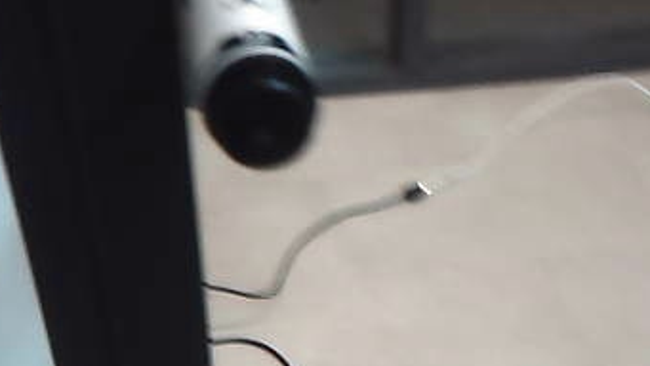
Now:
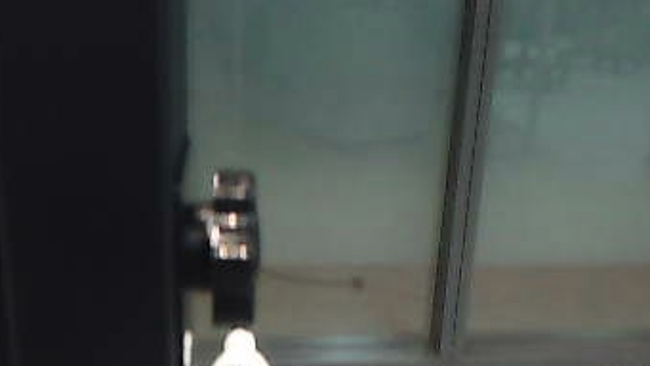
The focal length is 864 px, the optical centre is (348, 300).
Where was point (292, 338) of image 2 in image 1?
hidden
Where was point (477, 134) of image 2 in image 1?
out of view
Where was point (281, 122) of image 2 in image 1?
out of view
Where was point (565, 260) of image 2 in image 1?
out of view
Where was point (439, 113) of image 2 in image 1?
out of view
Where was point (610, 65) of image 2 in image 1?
out of view
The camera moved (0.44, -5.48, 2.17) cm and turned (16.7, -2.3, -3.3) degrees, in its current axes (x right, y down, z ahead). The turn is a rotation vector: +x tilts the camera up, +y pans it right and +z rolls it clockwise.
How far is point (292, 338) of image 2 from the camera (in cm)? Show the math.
Match in image 1: hidden, so can't triangulate
Estimated depth: about 182.2 cm
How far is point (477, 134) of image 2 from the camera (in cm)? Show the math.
Match in image 1: out of view, so can't triangulate
Estimated depth: about 164.7 cm
